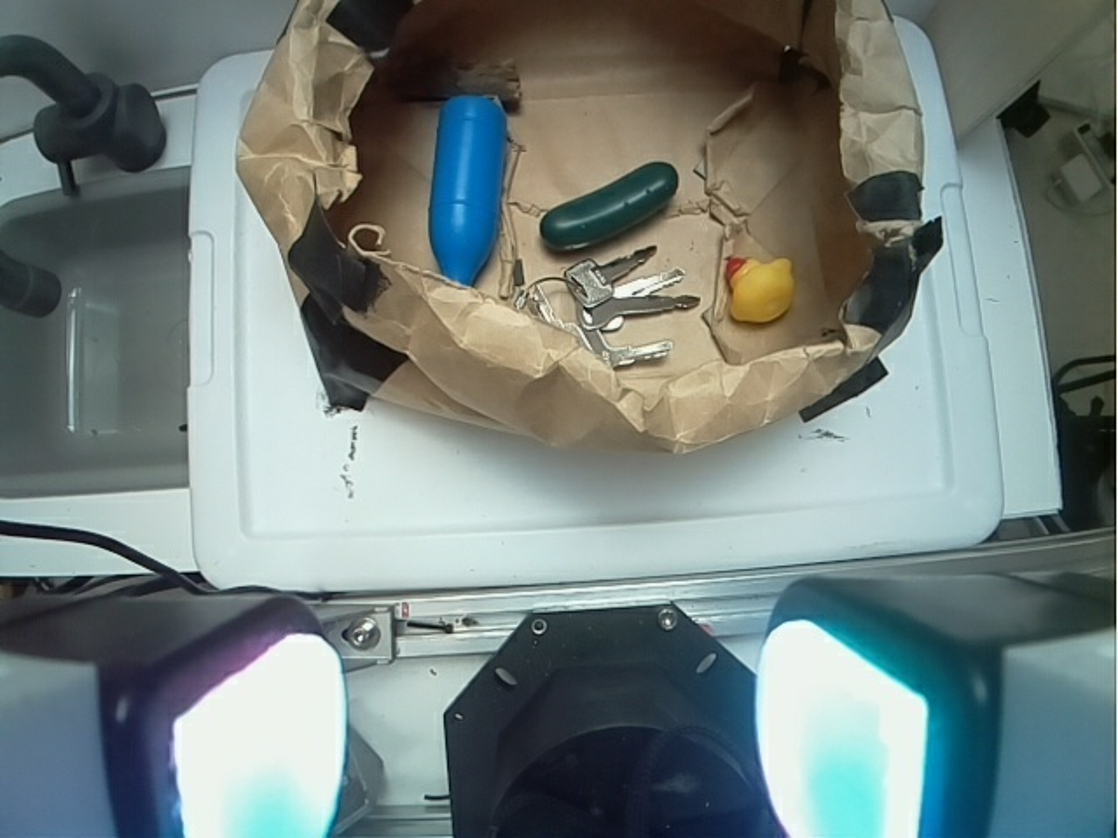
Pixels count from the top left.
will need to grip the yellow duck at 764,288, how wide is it 3.1 centimetres
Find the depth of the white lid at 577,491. 28.9 centimetres
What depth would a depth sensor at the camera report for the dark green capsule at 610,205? 28.2 centimetres
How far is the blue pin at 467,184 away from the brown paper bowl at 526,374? 14.3 centimetres
